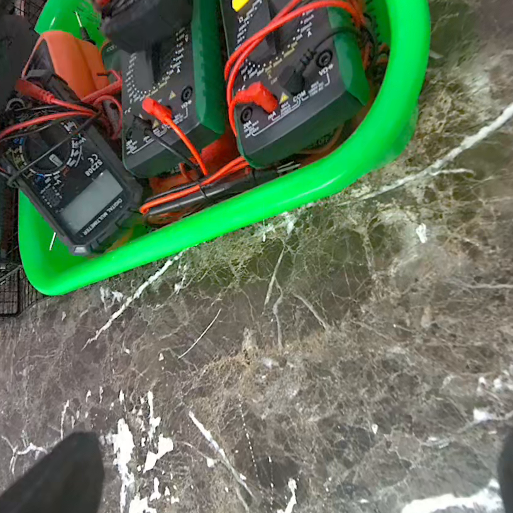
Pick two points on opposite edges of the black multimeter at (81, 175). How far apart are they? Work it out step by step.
True size ≈ 6.8 cm
Edge pixels: (36, 209), (114, 151)
Apparent size = √((114 − 36)² + (209 − 151)²) = 97 px
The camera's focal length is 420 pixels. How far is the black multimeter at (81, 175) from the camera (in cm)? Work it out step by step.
Depth = focal length × true size / apparent size = 420 × 6.8 / 97 = 29.4 cm
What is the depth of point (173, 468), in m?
0.368
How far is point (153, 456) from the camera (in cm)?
38.5
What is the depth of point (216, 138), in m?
0.270
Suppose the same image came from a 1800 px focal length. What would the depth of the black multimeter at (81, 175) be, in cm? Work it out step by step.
Depth = focal length × true size / apparent size = 1800 × 6.8 / 97 = 126.2 cm
